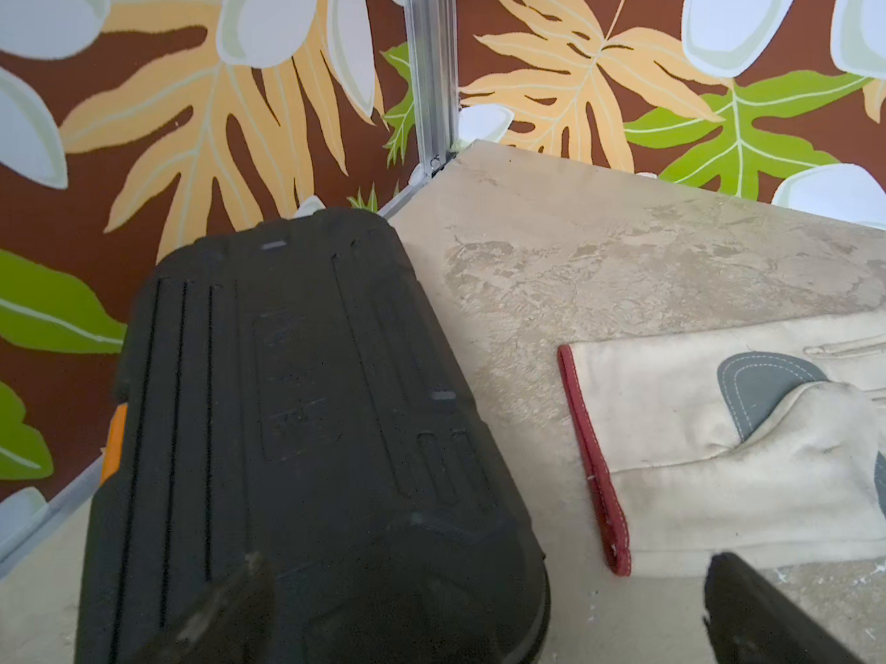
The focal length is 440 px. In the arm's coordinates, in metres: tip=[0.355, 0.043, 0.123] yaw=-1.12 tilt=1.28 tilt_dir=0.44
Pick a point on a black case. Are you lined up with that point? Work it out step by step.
Black case: at (287, 420)
Spot straight below the gripper: (489, 640)
Offset right in the image ≈ -0.079 m
Offset up in the image ≈ 0.067 m
Image right, in the arm's axes = (cos(yaw), sin(yaw)) = (cos(-1.12), sin(-1.12)) = (0.436, -0.900)
Image up, in the arm's axes = (-sin(yaw), cos(yaw)) = (0.900, 0.436)
Move = offset right × image right + offset up × image up = -0.079 × (0.436, -0.900) + 0.067 × (0.900, 0.436) = (0.026, 0.100) m
Goal = tip + move = (0.355, 0.043) + (0.026, 0.100) = (0.381, 0.143) m
Distance to move = √(0.026² + 0.100²) = 0.103 m
Lined up (within 0.02 m)? 0.103 ≥ 0.02, so no
